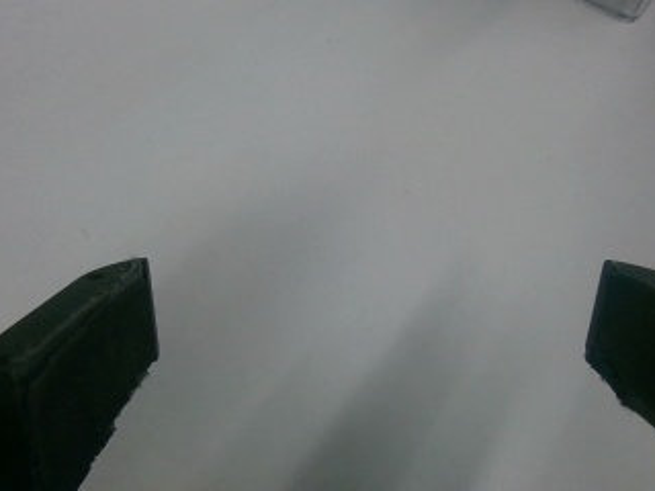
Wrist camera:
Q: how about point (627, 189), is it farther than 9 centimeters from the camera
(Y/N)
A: Y
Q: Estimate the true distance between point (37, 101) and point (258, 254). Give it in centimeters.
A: ~13 centimeters
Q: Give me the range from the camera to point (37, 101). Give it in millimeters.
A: ~199 millimeters
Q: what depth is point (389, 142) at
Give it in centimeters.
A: ~20 centimeters
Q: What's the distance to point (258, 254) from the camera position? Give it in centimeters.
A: ~17 centimeters
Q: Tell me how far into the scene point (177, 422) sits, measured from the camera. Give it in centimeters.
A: ~14 centimeters
